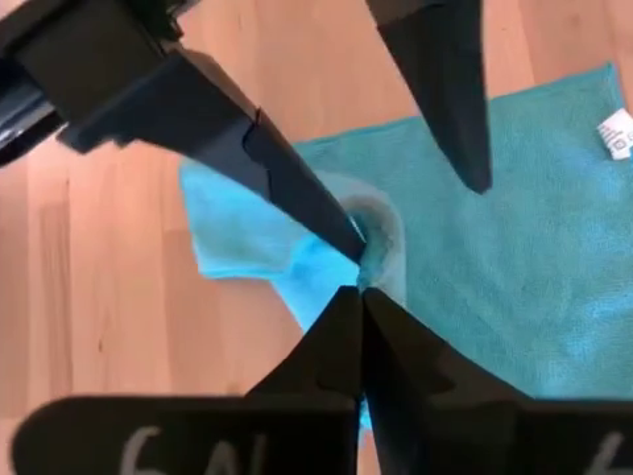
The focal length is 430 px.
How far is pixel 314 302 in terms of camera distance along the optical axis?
290 millimetres

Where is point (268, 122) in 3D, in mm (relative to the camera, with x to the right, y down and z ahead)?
(-12, -29, 107)

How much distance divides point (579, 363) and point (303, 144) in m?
0.228

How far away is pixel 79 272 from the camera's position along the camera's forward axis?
36.8 cm

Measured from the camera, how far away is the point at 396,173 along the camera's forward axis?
29.4 cm

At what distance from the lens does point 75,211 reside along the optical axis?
0.377 meters

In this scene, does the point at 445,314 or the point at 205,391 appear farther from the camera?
the point at 205,391

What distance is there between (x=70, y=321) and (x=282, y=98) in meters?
0.258

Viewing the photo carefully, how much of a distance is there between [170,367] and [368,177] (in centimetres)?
20.9

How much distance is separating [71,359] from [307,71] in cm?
30.5

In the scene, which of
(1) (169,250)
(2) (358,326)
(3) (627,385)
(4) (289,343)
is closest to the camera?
(2) (358,326)

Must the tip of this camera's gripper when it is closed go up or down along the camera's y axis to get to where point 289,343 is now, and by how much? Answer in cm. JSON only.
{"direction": "down", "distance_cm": 5.7}

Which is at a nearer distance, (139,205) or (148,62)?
(148,62)

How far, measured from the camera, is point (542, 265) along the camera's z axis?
0.855ft

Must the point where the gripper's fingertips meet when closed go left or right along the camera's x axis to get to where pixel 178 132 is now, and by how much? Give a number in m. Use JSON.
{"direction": "left", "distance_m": 0.042}

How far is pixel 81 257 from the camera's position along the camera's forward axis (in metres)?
0.369

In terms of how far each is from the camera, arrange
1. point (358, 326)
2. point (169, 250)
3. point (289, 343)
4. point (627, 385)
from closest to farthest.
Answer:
point (358, 326)
point (627, 385)
point (289, 343)
point (169, 250)

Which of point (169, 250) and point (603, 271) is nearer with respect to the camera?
point (603, 271)

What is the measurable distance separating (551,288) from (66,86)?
0.874 feet

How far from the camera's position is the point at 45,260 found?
38.1cm

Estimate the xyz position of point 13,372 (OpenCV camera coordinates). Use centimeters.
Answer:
(-26.7, 11.9, 37.8)

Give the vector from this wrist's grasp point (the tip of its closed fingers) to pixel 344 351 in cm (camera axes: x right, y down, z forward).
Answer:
(-0.7, 0.0, -3.9)

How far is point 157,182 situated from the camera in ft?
1.160

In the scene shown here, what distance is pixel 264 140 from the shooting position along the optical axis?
0.106 m

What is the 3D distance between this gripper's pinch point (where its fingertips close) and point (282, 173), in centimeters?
4.1

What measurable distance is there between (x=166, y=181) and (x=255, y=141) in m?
0.269

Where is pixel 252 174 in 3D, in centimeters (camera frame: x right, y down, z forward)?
(-1.7, -1.6, 11.2)
